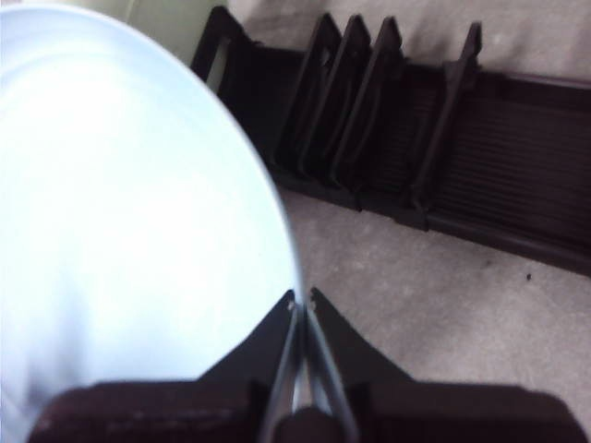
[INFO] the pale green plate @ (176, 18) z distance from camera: 287mm
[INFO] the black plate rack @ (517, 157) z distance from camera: 274mm
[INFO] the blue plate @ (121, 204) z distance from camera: 177mm
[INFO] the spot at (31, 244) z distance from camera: 193mm
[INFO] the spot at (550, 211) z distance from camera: 259mm
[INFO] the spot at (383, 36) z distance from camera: 250mm
